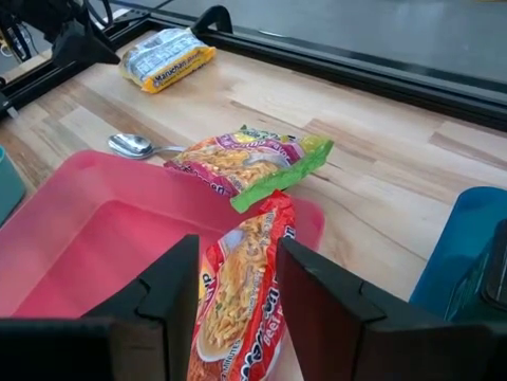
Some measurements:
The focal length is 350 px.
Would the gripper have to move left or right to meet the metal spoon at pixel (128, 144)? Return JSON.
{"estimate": "left"}
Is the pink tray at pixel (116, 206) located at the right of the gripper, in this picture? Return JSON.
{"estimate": false}
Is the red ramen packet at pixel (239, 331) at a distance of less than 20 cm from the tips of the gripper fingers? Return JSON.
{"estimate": true}
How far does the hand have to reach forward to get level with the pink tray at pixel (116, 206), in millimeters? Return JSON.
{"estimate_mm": 255}
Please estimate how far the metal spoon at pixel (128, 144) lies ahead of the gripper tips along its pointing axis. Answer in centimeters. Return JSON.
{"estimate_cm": 31.4}
